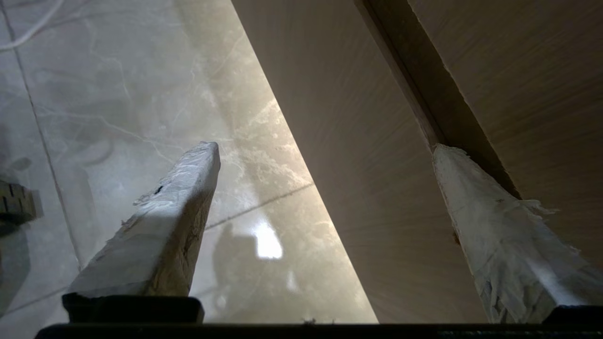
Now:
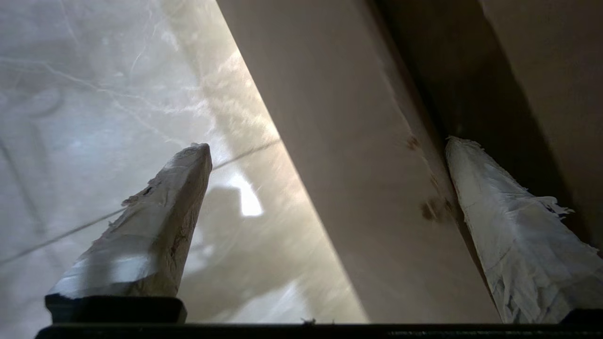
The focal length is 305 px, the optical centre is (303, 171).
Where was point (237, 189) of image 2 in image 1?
[261, 234]
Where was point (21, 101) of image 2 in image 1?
[78, 150]
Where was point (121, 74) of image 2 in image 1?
[164, 127]
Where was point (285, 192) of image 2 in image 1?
[308, 237]
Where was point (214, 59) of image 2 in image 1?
[246, 115]
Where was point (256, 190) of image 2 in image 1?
[279, 236]
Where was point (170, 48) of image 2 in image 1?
[208, 105]
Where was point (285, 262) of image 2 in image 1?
[306, 308]
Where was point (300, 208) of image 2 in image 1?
[323, 253]
